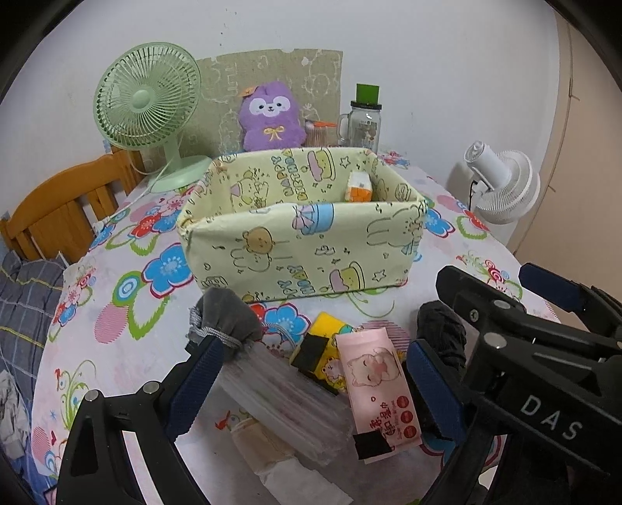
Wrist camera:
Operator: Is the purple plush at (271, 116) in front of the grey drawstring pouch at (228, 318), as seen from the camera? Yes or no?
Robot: no
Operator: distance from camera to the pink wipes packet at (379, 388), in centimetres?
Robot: 13.5 cm
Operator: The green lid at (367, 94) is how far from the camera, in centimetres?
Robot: 40.4 cm
